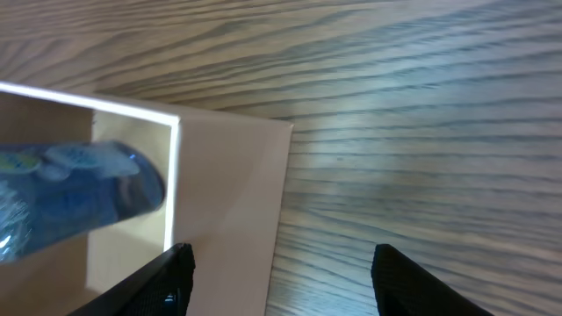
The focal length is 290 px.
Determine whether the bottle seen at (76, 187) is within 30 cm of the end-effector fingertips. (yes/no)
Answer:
Yes.
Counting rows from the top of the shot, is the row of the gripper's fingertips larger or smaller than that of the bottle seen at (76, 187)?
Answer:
Larger.
